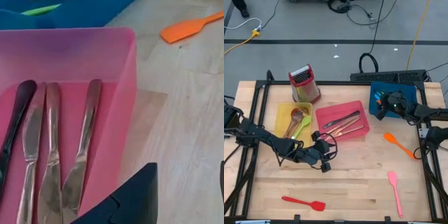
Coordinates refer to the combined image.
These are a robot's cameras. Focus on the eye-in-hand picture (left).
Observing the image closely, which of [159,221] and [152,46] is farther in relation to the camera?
[152,46]

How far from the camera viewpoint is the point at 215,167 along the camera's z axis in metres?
0.215

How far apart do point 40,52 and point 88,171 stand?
15.8 centimetres

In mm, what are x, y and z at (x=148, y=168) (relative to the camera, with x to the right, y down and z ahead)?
(14, 21, 97)

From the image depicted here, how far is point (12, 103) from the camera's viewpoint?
336 millimetres

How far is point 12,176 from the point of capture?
0.260m

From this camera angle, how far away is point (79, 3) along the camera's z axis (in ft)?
1.223

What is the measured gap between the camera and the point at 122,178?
0.760 feet

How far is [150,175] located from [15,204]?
186 mm

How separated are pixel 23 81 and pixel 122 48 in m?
0.142

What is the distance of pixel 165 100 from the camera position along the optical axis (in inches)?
11.26

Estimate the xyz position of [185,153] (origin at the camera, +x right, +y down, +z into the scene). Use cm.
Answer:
(6.8, 3.8, 23.3)

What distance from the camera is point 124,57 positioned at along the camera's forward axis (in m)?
0.294

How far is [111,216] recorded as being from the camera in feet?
0.206

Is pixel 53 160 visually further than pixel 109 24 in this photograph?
No

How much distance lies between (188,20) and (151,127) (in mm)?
217

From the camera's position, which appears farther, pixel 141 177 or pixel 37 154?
pixel 37 154
